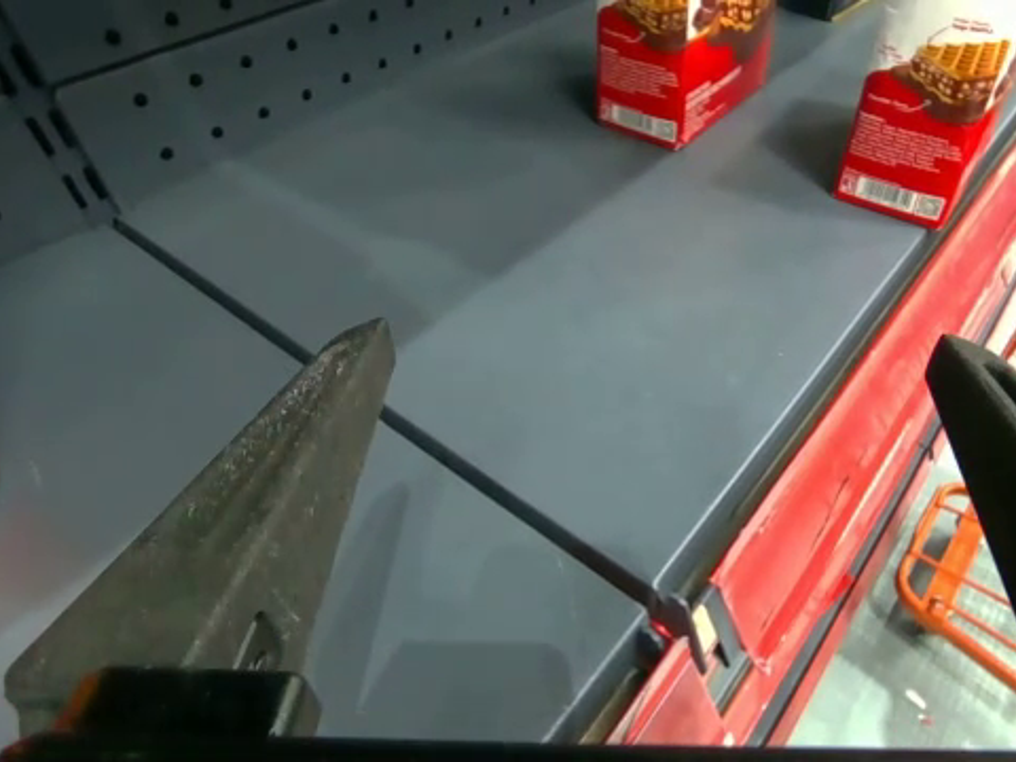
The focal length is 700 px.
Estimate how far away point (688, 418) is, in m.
0.213
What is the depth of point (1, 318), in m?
0.240
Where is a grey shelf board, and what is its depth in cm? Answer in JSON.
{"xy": [631, 293], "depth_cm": 24.8}
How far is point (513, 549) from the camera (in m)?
0.182
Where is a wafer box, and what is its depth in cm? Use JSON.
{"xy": [951, 51], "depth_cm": 25.6}
